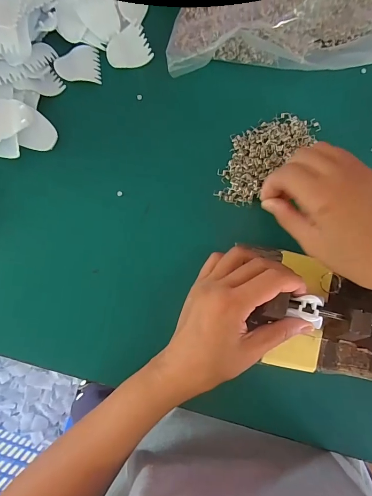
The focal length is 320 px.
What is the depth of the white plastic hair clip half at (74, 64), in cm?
34.2
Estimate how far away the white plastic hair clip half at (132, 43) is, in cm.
33.9
